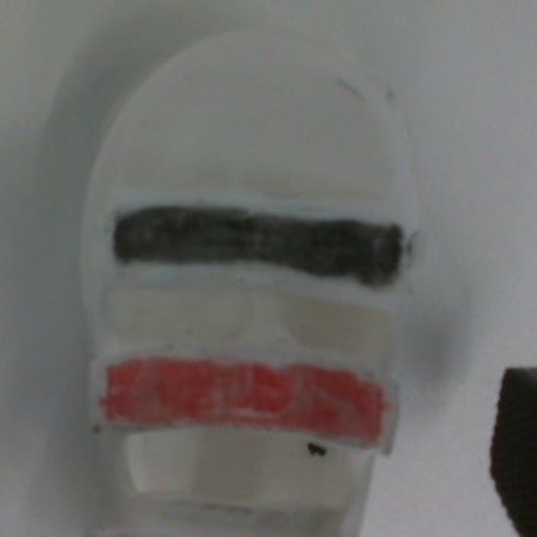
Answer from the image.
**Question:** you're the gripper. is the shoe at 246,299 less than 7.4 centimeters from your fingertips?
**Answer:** yes

